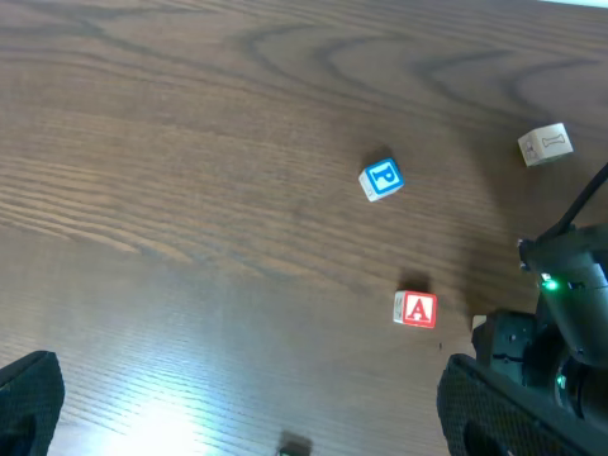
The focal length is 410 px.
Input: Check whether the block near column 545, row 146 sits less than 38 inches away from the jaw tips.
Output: yes
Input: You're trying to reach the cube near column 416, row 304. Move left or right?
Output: right
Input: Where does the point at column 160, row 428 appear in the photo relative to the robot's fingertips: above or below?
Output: below
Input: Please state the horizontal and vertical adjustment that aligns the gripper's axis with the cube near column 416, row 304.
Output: right 6.1 inches, down 6.1 inches
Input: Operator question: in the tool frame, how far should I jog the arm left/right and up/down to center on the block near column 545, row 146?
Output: right 11.3 inches, down 1.1 inches
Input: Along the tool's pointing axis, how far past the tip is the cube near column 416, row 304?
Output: roughly 9.3 inches
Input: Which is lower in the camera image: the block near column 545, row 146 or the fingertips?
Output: the fingertips
